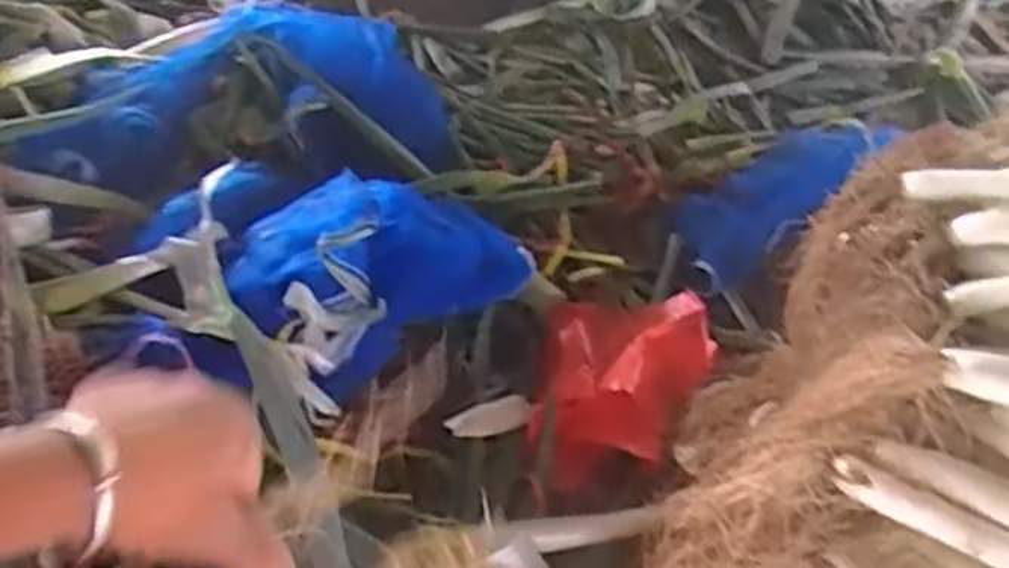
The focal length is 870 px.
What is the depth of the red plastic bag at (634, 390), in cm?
99.0
